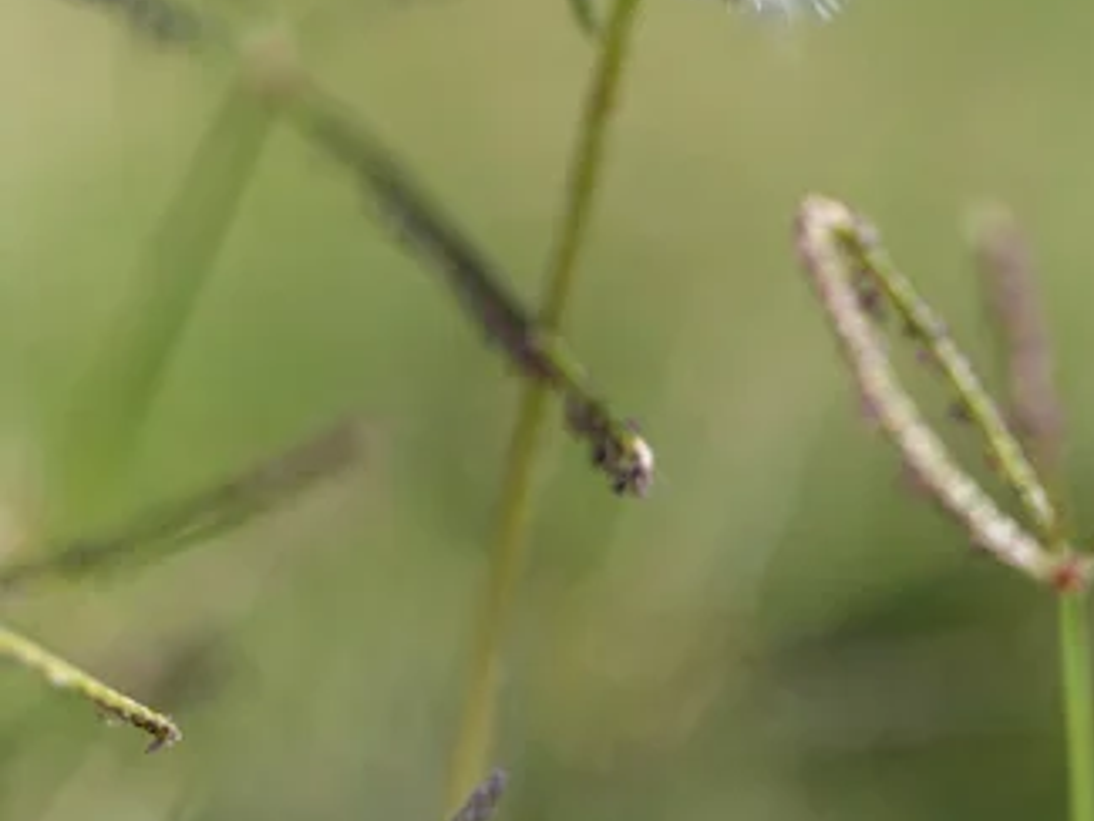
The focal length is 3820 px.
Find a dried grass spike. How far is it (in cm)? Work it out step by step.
Position in the image: (893, 402)
Edge pixels: (796, 217), (1045, 583)
Size in pixels = sqrt((1045 - 796)^2 + (583 - 217)^2) = 443 px
Physical size ≈ 2.9 cm
Depth = focal length * physical size / size in pixels = 3820 * 2.9 / 443 = 25.0 cm
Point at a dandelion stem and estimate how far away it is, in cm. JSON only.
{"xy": [536, 402], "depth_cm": 27.0}
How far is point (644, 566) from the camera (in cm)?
35.1
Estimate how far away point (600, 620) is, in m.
0.34
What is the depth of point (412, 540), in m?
0.36
